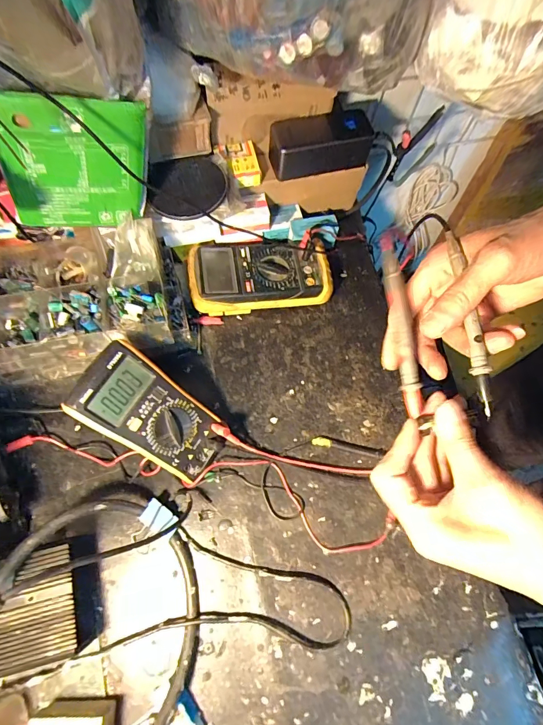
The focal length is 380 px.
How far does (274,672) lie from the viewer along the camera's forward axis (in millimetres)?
371

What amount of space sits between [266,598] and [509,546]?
10.66 inches

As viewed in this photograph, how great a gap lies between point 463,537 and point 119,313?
14.79 inches

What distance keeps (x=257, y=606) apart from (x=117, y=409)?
259mm

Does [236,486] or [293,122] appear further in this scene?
[293,122]

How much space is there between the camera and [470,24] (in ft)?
1.11

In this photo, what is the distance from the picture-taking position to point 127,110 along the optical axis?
32.7 centimetres

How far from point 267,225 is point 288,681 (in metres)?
0.54

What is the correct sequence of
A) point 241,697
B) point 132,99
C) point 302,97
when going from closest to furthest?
1. point 132,99
2. point 241,697
3. point 302,97

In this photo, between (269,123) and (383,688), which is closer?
(383,688)

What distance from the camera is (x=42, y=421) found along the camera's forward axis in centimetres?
46.1

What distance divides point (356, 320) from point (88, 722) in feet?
1.71

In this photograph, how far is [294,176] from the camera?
521 millimetres

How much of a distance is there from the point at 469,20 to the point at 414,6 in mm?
52

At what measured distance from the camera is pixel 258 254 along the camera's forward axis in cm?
52.1

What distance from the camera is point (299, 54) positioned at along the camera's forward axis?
335mm

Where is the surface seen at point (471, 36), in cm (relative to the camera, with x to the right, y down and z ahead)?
(17.2, -28.0, 34.1)

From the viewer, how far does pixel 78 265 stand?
0.45 meters

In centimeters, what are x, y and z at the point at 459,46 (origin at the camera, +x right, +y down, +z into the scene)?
(16.5, -27.6, 34.7)

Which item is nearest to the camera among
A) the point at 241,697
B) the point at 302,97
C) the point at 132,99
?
the point at 132,99

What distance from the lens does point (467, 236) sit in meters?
0.29

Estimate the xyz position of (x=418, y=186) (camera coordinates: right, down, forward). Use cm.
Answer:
(29.3, -34.9, 77.5)
